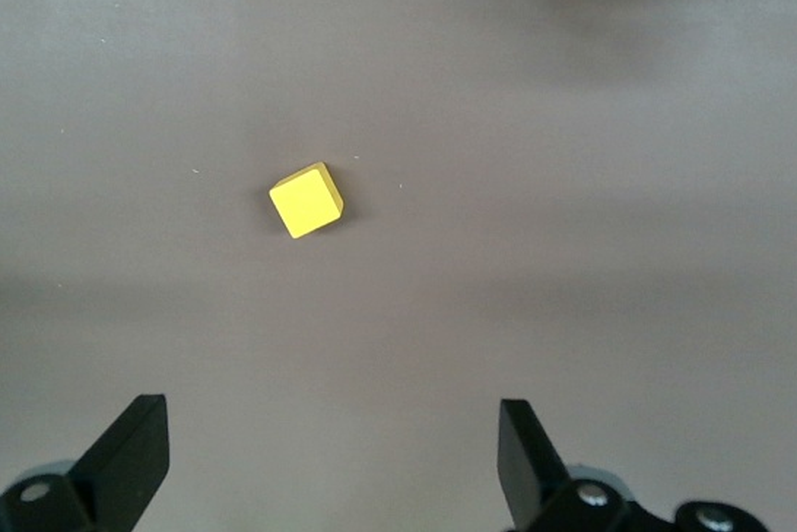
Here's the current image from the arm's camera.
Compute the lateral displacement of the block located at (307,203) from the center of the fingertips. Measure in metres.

0.047 m left, more or less.

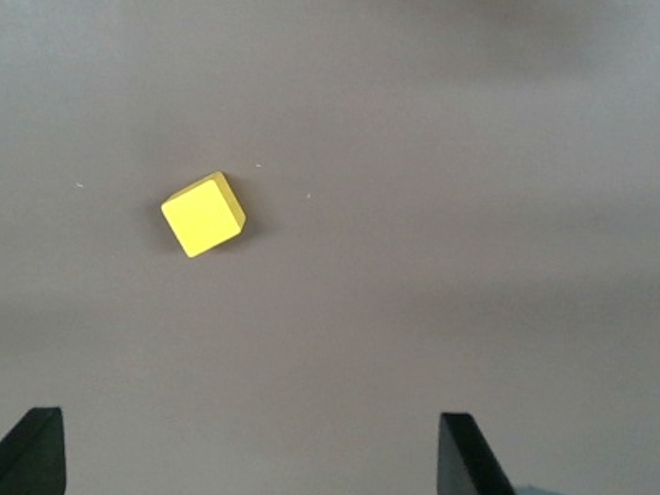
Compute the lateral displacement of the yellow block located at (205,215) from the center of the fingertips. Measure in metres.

0.061 m left, more or less.

